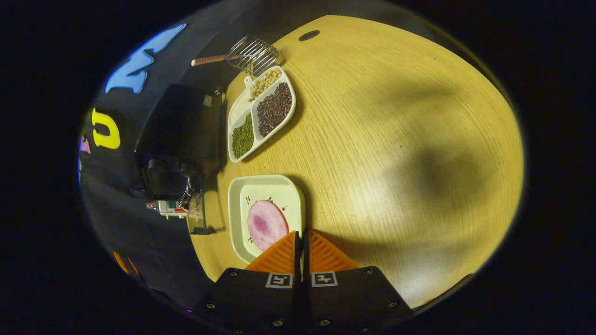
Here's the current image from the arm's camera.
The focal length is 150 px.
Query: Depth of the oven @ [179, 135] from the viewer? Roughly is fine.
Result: 0.21 m
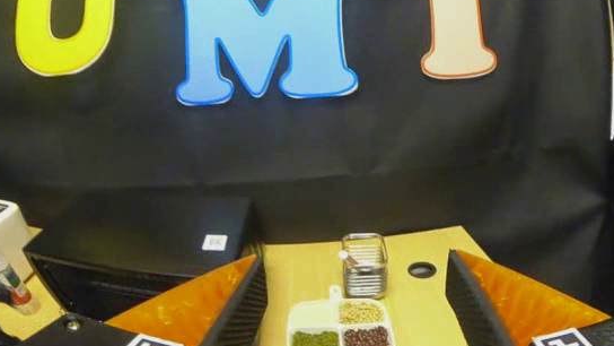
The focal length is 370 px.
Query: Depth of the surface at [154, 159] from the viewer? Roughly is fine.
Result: 0.69 m
